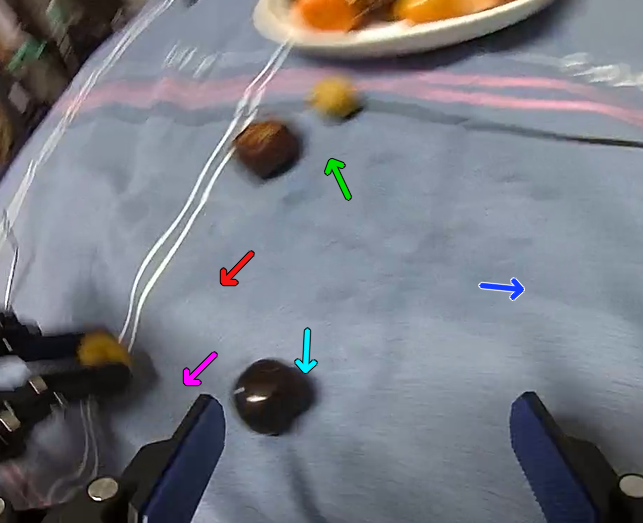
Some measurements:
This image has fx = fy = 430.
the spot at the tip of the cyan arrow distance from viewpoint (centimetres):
18.3
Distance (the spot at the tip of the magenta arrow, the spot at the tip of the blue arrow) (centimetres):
16.3
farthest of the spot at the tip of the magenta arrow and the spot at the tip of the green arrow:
spot at the tip of the green arrow
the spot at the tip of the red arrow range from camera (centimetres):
22.8
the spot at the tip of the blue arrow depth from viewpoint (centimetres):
16.2
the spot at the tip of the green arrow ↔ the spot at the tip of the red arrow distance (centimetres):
8.9
